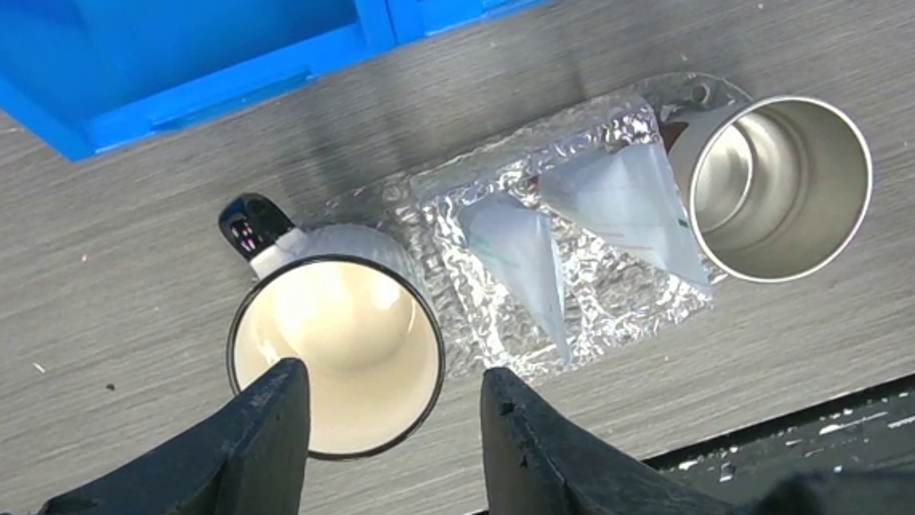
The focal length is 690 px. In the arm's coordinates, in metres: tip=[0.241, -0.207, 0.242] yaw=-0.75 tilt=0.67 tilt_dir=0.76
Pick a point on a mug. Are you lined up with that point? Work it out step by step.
Mug: at (335, 312)
Going straight down, the gripper lands at: (381, 274)
Offset right in the picture ≈ -0.023 m
Offset up in the picture ≈ -0.035 m
Picture right, in the arm's axes = (cos(yaw), sin(yaw)) = (cos(-0.75), sin(-0.75)) = (0.732, -0.682)
Picture up, in the arm's axes = (-sin(yaw), cos(yaw)) = (0.682, 0.732)
Move = offset right × picture right + offset up × picture up = -0.023 × (0.732, -0.682) + (-0.035) × (0.682, 0.732) = (-0.041, -0.010) m
New position = tip + move = (0.241, -0.207) + (-0.041, -0.010) = (0.200, -0.217) m
Distance to move = √((-0.041)² + (-0.010)²) = 0.042 m
Lined up (within 0.02 m)? 0.042 ≥ 0.02, so no
